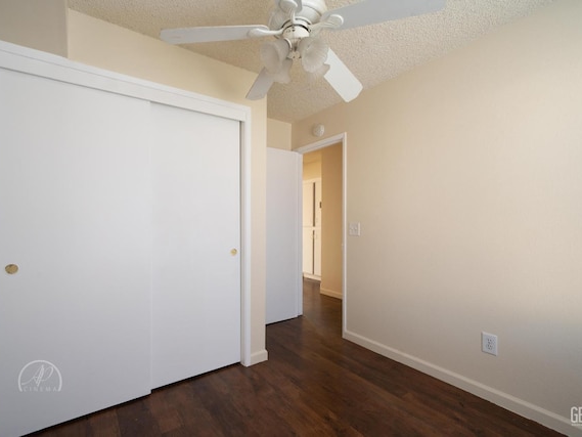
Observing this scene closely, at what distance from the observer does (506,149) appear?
1.77 metres

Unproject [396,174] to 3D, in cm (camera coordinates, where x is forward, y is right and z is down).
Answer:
(239, 90, -38)

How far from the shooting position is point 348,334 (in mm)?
2753

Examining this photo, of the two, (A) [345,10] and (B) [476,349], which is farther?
(B) [476,349]

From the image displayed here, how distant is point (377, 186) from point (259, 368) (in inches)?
72.9

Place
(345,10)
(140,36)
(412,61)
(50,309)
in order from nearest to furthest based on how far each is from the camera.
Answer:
(345,10) < (50,309) < (140,36) < (412,61)

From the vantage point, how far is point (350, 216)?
9.08 ft

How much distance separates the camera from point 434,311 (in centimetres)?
213

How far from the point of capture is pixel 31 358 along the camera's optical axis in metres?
1.46

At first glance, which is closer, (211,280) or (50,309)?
(50,309)

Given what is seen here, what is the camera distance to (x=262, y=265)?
2.35 m

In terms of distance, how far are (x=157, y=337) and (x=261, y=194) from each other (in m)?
1.31

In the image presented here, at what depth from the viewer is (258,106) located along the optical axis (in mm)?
2324

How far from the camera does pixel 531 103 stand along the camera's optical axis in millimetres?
1679

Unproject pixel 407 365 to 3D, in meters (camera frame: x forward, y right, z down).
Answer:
(2.27, 0.95, 1.20)

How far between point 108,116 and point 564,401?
10.2ft

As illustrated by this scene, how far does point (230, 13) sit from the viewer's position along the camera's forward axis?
5.25ft

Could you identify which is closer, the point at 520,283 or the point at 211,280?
the point at 520,283

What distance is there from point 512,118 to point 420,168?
2.05 ft

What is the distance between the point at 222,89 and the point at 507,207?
2.15m

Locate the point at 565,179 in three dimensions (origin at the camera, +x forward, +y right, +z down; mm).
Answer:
(1569, 1520, -217)

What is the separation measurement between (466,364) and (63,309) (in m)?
2.61

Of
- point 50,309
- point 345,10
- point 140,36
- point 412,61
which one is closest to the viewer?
point 345,10
